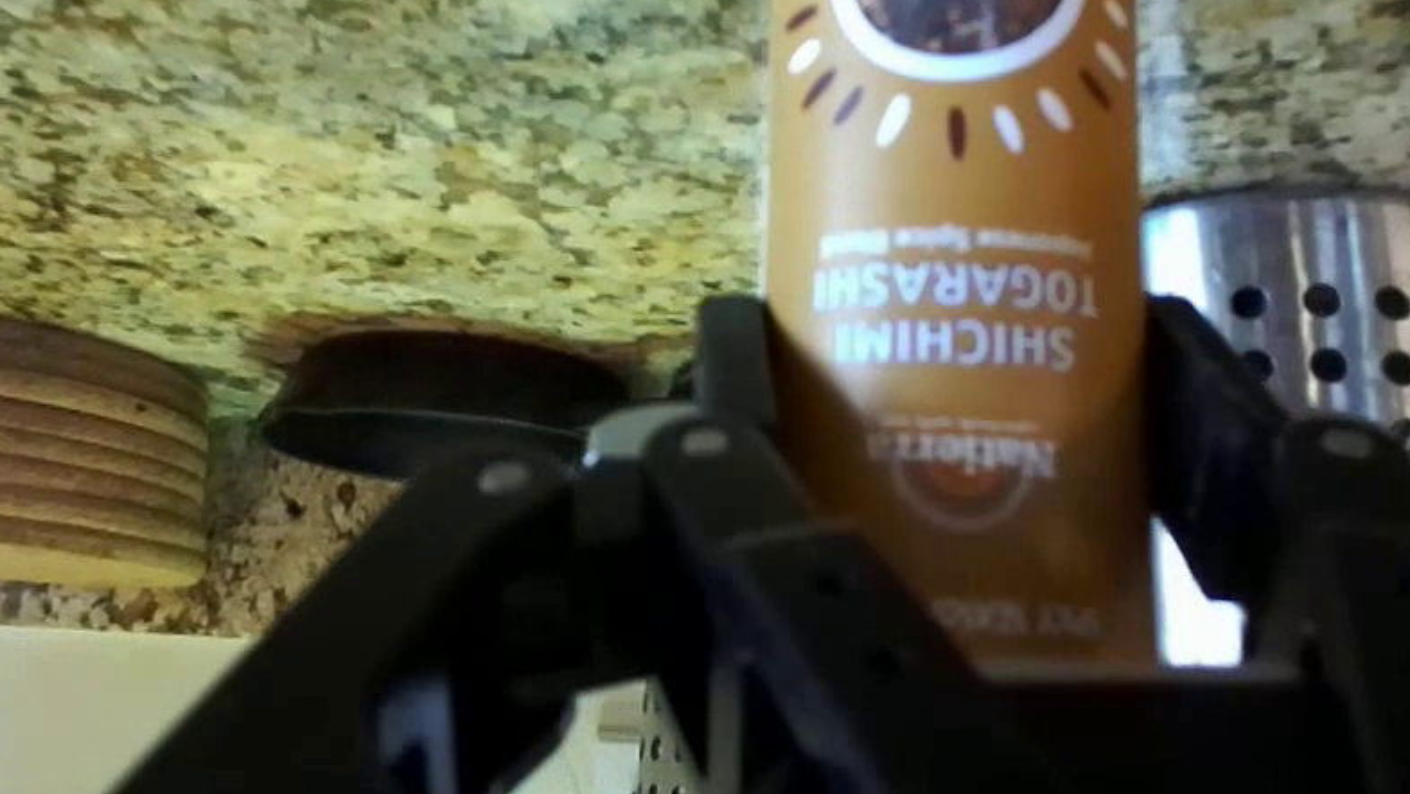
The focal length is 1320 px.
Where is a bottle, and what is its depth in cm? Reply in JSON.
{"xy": [954, 157], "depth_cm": 14.9}
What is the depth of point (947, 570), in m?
0.14
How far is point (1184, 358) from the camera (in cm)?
15.0
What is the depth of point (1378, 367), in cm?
29.2
